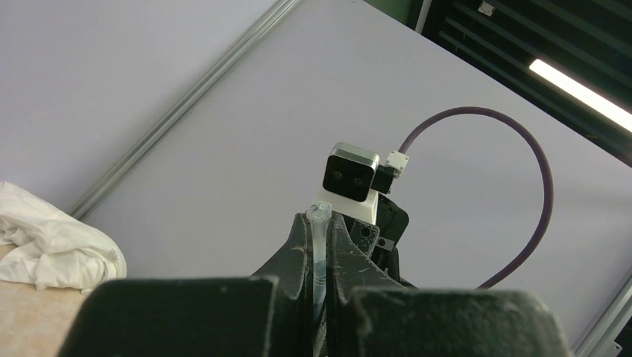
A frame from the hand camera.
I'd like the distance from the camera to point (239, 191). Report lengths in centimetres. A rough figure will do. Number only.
78
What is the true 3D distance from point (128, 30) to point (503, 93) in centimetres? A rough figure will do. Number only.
84
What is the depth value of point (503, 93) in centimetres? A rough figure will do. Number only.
78
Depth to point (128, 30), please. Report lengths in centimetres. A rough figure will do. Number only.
62
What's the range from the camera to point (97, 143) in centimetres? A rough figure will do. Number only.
73
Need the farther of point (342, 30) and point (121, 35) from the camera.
point (342, 30)
